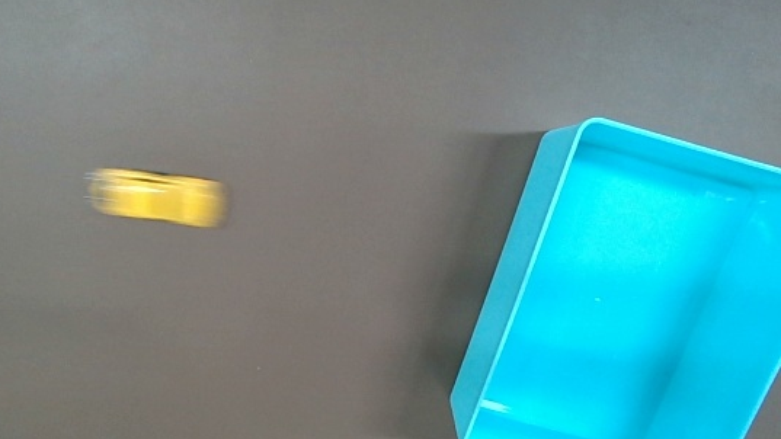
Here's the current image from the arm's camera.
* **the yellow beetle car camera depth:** 559 millimeters
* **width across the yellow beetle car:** 46 millimeters
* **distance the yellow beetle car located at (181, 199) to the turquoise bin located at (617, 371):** 486 millimeters
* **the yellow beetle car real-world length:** 138 millimeters
